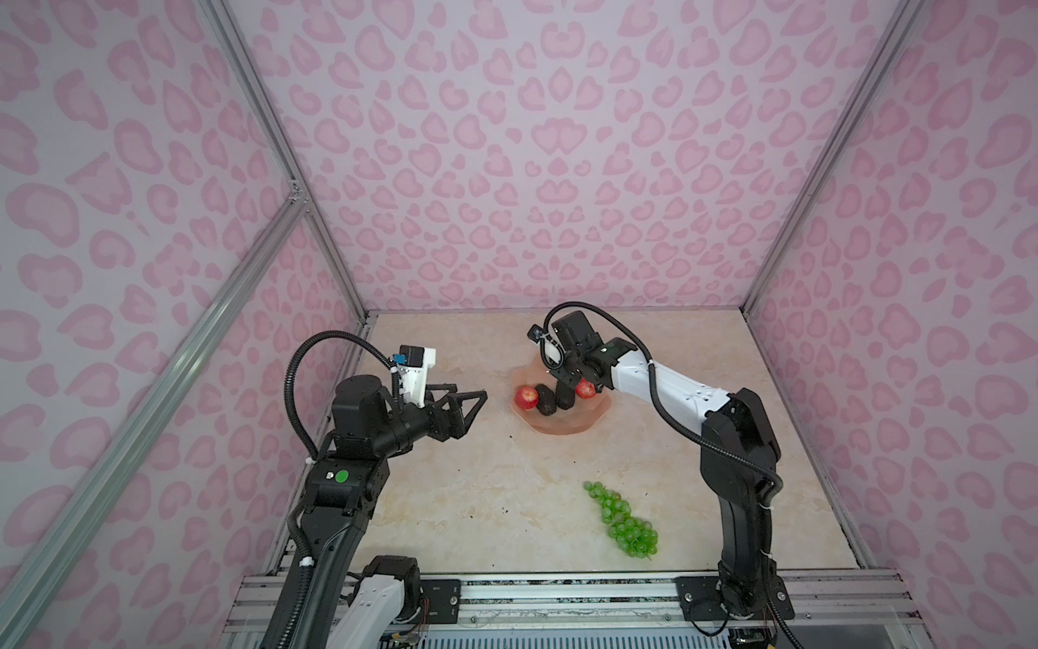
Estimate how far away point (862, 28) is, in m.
0.739
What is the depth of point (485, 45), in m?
0.771
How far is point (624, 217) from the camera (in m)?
1.040
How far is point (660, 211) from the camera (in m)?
1.021
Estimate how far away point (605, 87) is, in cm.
82.3
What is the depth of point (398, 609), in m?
0.626
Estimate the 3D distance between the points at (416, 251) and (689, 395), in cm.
83.0
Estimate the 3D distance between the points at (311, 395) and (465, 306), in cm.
48.9
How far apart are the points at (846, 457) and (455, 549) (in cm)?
87.3
